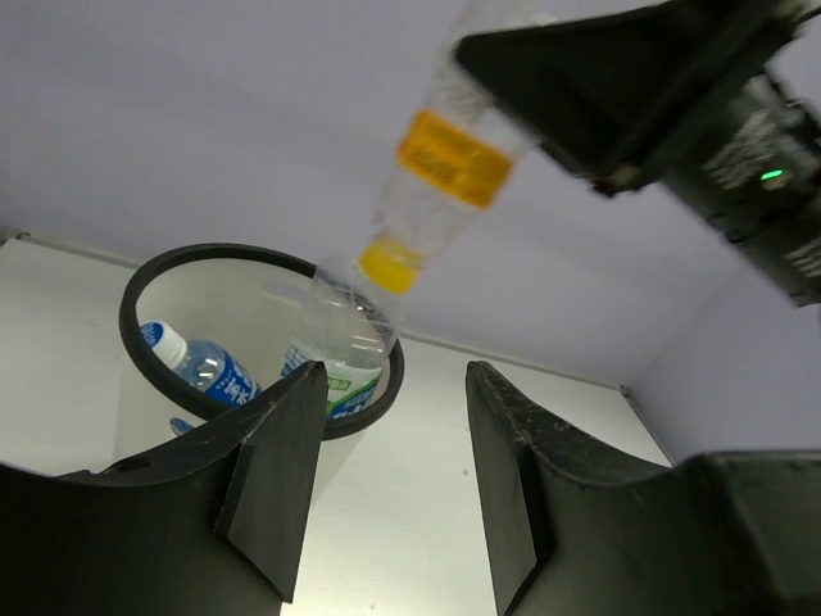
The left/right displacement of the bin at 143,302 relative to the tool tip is 17.0 centimetres left.
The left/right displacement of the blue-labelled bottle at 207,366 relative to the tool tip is 14.1 centimetres left.
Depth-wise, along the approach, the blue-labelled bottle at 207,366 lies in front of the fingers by 11.5 centimetres.
